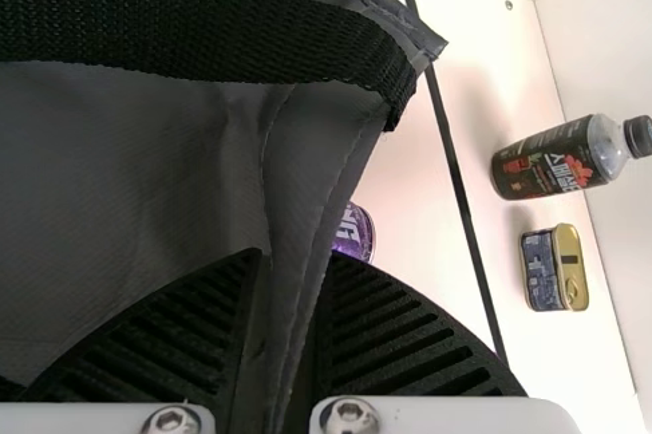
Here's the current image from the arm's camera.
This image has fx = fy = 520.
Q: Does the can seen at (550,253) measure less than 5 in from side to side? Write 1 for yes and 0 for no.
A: 1
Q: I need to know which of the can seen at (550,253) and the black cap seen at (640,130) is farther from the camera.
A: The can
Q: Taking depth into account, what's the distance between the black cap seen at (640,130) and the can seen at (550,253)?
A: Roughly 6.1 in
